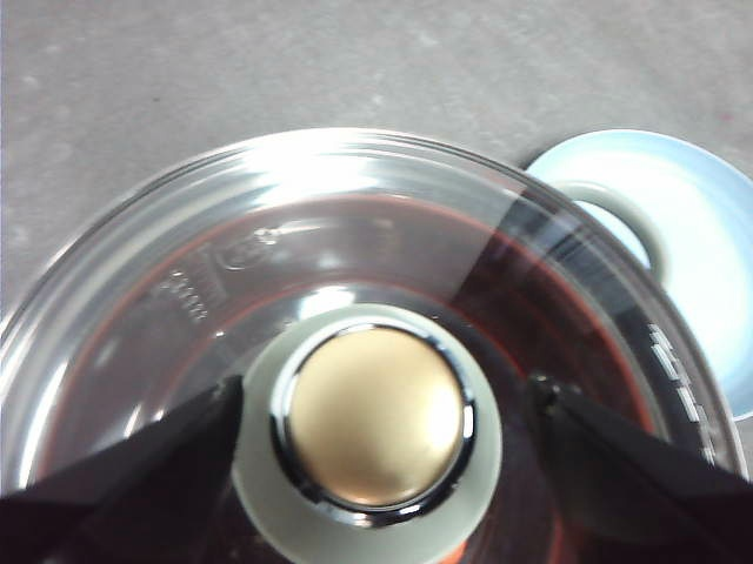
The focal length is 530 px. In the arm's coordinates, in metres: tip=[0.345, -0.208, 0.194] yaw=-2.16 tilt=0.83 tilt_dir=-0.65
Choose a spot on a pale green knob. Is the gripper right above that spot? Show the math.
Pale green knob: pixel (374, 424)
Spot straight below the gripper: (385, 390)
Gap right in the image ~ -0.004 m
Gap up in the image ~ -0.011 m
Image right, in the arm's axes = (cos(yaw), sin(yaw)) = (cos(-2.16), sin(-2.16)) = (-0.556, -0.831)
Image up, in the arm's axes = (-sin(yaw), cos(yaw)) = (0.831, -0.556)
Move = gap right * image right + gap up * image up = -0.004 * (-0.556, -0.831) + (-0.011) * (0.831, -0.556) = (-0.007, 0.009) m
New position = tip + move = (0.345, -0.208) + (-0.007, 0.009) = (0.338, -0.199) m
Length of the move = sqrt((-0.007)**2 + 0.009**2) = 0.011 m
Lined up (within 0.02 m)? 0.011 < 0.02, so yes
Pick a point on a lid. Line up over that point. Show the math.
Lid: pixel (353, 225)
Spot straight below the gripper: (385, 390)
Gap right in the image ~ -0.010 m
Gap up in the image ~ 0.086 m
Image right, in the arm's axes = (cos(yaw), sin(yaw)) = (cos(-2.16), sin(-2.16)) = (-0.556, -0.831)
Image up, in the arm's axes = (-sin(yaw), cos(yaw)) = (0.831, -0.556)
Move = gap right * image right + gap up * image up = -0.010 * (-0.556, -0.831) + 0.086 * (0.831, -0.556) = (0.077, -0.040) m
New position = tip + move = (0.345, -0.208) + (0.077, -0.040) = (0.422, -0.248) m
Length of the move = sqrt(0.077**2 + (-0.040)**2) = 0.087 m
Lined up to begin with (within 0.02 m)? 0.087 >= 0.02, so no
